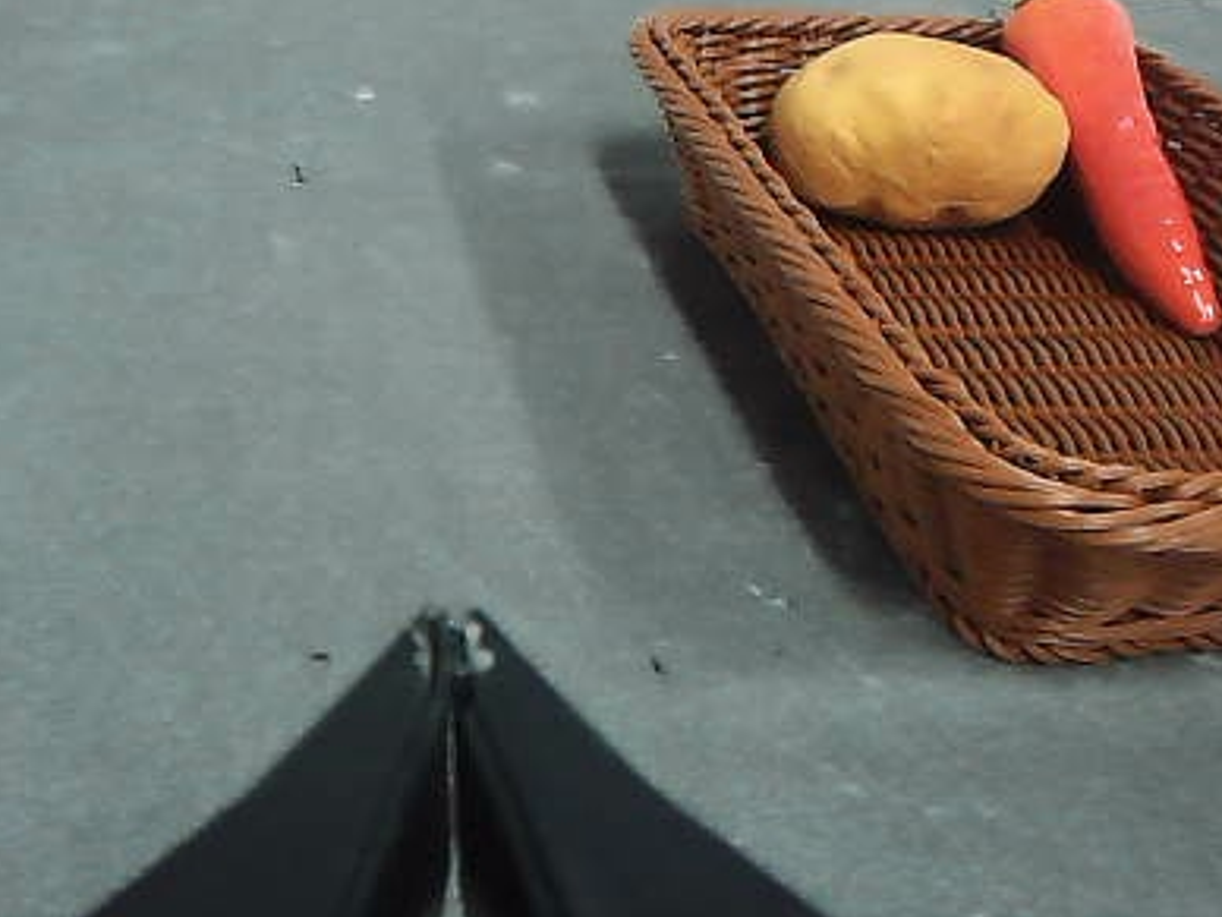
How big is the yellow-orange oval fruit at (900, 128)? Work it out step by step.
Physical size ≈ 9.0 cm
Endpoints: (779, 98), (1057, 167)
Size in pixels = √((1057 − 779)² + (167 − 98)²) = 286 px
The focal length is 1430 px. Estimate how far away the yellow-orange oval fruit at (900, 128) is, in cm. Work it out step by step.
Distance from the camera = focal length × physical size ÷ size in pixels = 1430 × 9.0 ÷ 286 = 45.0 cm
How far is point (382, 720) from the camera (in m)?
0.106
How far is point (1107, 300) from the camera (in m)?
0.444
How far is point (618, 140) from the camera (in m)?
0.554
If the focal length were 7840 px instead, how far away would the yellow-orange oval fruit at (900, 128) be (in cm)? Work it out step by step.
Distance from the camera = focal length × physical size ÷ size in pixels = 7840 × 9.0 ÷ 286 = 246.7 cm
